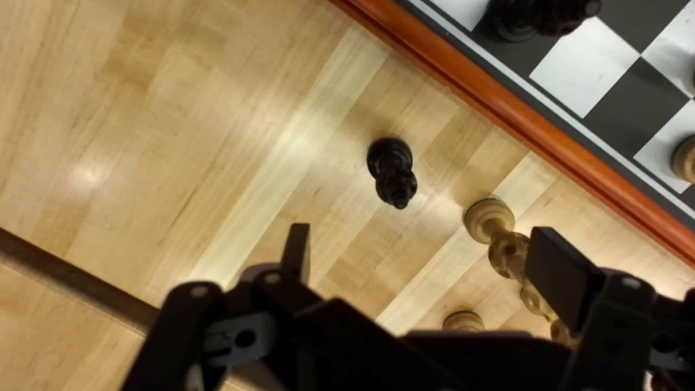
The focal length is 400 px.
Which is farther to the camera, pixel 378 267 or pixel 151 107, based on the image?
pixel 378 267

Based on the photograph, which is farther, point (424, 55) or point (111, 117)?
point (111, 117)

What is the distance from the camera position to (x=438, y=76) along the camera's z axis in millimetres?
215

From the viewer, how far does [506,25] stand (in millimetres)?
187

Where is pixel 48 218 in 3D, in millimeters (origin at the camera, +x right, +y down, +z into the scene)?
(-198, 14, 263)

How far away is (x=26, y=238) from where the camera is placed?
0.27 metres

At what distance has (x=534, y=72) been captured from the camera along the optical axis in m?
0.21

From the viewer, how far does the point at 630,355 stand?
8.0 centimetres

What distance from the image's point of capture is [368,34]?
219mm

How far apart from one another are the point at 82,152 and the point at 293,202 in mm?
133

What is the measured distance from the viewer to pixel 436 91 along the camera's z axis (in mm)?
231

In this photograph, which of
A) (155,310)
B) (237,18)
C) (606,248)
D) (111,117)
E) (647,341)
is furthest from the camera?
(155,310)

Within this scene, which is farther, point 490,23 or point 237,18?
point 237,18

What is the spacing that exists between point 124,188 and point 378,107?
17.0 cm

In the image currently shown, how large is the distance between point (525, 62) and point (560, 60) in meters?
0.02

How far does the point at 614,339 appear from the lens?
85 millimetres

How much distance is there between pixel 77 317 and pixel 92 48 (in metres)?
0.19

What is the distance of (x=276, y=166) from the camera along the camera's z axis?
0.25 m

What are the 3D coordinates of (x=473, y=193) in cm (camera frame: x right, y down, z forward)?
(8.0, -0.2, 25.5)

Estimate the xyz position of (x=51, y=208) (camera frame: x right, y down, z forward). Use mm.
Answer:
(-193, 8, 260)

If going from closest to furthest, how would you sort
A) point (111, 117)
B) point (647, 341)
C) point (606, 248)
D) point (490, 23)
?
point (647, 341), point (490, 23), point (111, 117), point (606, 248)

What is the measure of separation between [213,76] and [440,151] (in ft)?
0.46

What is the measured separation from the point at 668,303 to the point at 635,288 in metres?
0.01
